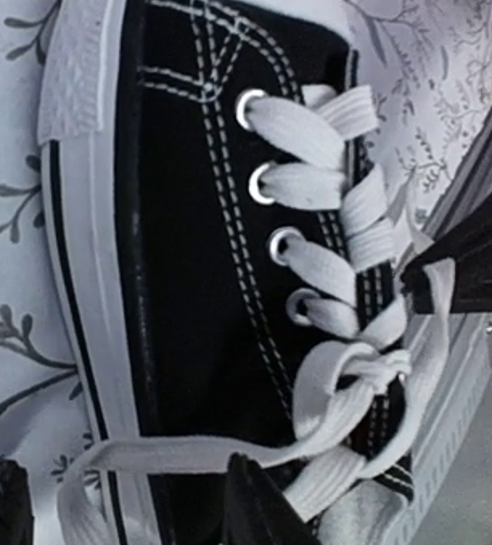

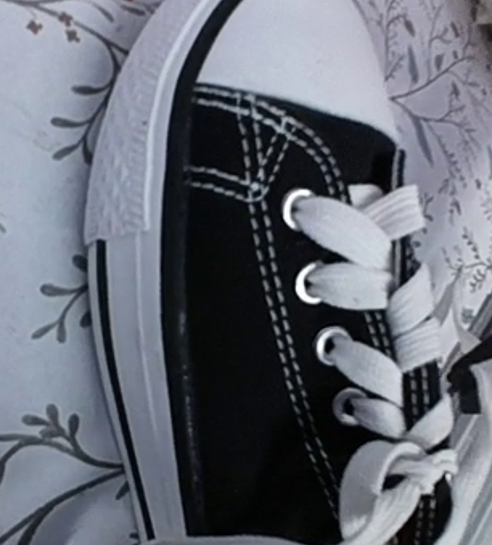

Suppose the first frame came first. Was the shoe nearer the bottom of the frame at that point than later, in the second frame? No
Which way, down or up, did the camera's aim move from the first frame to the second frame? Up
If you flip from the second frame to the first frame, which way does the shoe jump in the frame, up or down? Up
